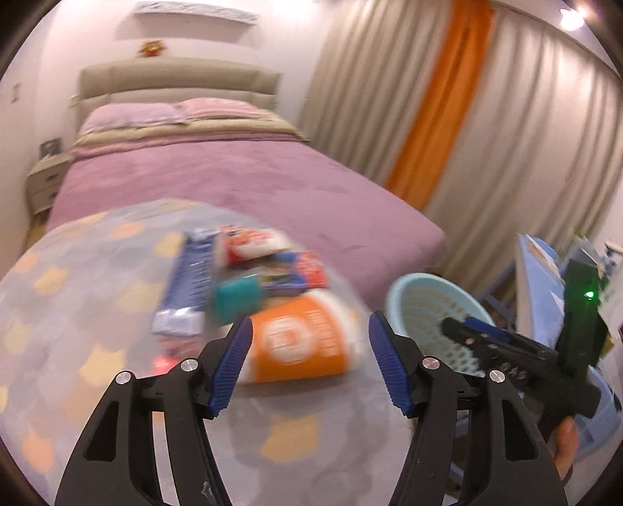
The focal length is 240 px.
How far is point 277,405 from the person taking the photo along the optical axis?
0.18 meters

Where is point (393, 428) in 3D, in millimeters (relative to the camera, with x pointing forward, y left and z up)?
(188, -82, -172)

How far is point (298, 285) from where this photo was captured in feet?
0.91

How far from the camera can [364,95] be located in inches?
72.30

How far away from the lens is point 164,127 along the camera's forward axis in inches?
43.04

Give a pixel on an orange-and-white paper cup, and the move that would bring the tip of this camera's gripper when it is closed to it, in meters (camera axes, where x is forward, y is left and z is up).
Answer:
[300,341], offset (0.060, 0.010, -0.034)

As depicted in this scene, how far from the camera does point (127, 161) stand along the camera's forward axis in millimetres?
870

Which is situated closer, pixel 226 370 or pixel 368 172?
pixel 226 370

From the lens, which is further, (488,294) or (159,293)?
(488,294)

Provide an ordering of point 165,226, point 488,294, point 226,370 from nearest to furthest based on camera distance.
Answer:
point 226,370
point 165,226
point 488,294

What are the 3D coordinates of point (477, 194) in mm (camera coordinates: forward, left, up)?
(1454, -1246, 476)

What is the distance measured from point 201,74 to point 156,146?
3.083ft

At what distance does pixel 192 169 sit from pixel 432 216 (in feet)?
5.70

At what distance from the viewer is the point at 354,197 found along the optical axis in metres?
1.15

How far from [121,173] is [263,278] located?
1.02 m

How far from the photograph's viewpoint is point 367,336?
274 millimetres

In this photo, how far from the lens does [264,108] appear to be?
2.05 metres

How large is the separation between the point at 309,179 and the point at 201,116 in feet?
3.03
